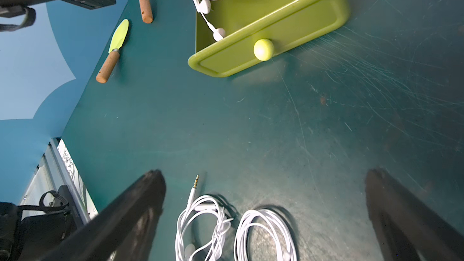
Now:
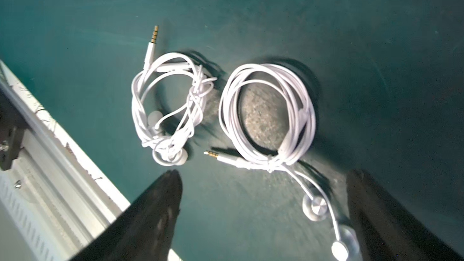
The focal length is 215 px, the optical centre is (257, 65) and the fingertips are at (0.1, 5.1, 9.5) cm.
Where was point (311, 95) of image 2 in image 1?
[292, 236]
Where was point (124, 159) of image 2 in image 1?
out of view
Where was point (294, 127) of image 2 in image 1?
out of view
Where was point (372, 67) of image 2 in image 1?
[327, 216]
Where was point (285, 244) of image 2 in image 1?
out of view
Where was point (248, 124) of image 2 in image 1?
[253, 259]
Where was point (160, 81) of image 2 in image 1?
[196, 218]
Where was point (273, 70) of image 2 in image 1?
[267, 216]
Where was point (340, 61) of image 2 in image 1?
[309, 210]
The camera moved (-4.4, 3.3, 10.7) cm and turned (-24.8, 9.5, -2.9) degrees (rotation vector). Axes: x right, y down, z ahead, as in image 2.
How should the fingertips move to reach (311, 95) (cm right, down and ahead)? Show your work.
Match in image 1: (292, 236)
Lens distortion: small
Without the rotation = (292, 236) rotated by (24.8, -9.5, 2.9) degrees = (247, 117)
Disparity in x = 247 - 311 = -64 px
Pixels from centre = 247 - 257 = -10 px
Depth = (focal length * move right - pixels from centre * move ahead) / disparity = (215 * (-4.4) - (-10) * 10.7) / (-64) = (-946 - (-107)) / (-64) = -839 / (-64) = 13.1 cm
Right of the camera = (x - centre x) * depth / focal length = (311 - 257) * 13.1 / 215 = 3.3 cm
Down from the camera = (y - centre y) * depth / focal length = (95 - 65) * 13.1 / 215 = 1.8 cm
From the fingertips = (right, down, depth) - fingertips = (3.3, 1.8, 13.1) - (0.1, 5.1, 9.5) = (3.2, -3.3, 3.6) cm
Between the fingers? no
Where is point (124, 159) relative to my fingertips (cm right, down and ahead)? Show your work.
Match in image 1: out of view, so can't triangulate
Depth by eye ~ 20.4 cm
Right of the camera ~ -12.7 cm
Down from the camera ~ 8.4 cm
From the fingertips = (right, down, depth) - fingertips = (-12.7, 8.4, 20.4) - (0.1, 5.1, 9.5) = (-12.8, 3.3, 10.9) cm
Between the fingers? no
